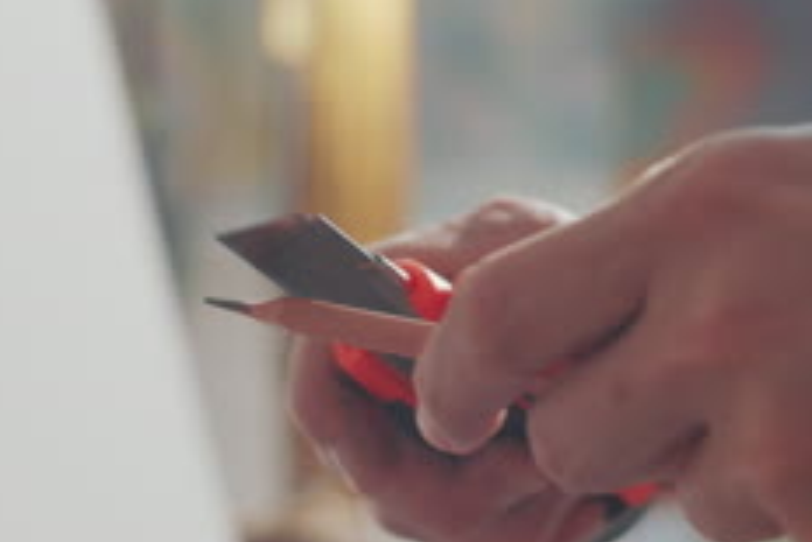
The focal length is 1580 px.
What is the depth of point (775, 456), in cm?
21.3
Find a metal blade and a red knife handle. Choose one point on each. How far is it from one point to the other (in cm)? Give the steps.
Metal blade: at (320, 264), depth ~ 27.4 cm
Red knife handle: at (404, 393), depth ~ 32.1 cm
Gap in the image plane ~ 3.0 cm
Depth gap = 32.1 - 27.4 = 4.7 cm
Straight-line distance = sqrt(gap in the image plane**2 + depth gap**2) = sqrt(3.0**2 + 4.7**2) = 5.6 cm
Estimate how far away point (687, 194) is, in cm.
22.0
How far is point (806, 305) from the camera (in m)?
0.212
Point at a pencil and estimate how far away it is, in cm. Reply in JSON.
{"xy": [337, 323], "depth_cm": 27.2}
